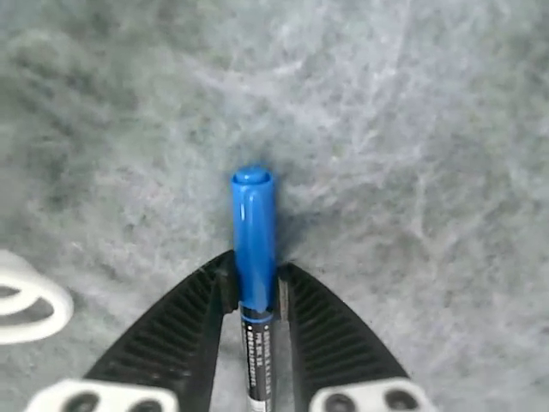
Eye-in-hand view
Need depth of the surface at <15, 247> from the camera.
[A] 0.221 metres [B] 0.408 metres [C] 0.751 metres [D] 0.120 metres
[D]
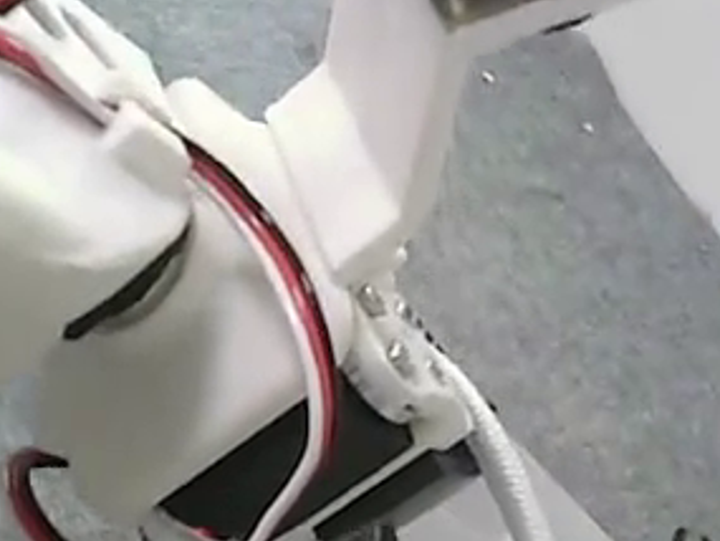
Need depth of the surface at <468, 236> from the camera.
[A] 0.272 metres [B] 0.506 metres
[B]
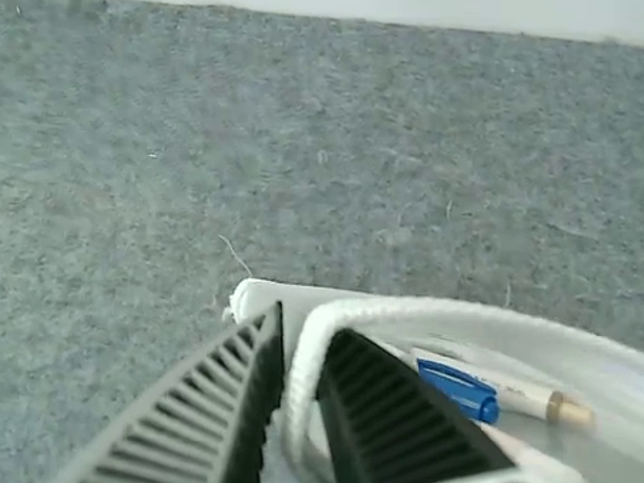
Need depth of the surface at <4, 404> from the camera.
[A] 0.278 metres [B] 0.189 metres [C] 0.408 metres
[A]
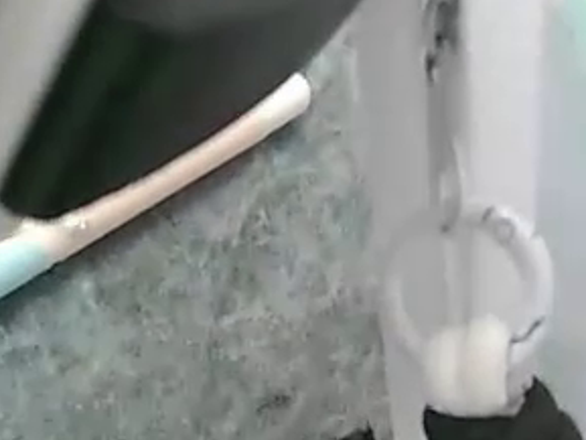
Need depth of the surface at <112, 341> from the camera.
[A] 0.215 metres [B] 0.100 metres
[A]
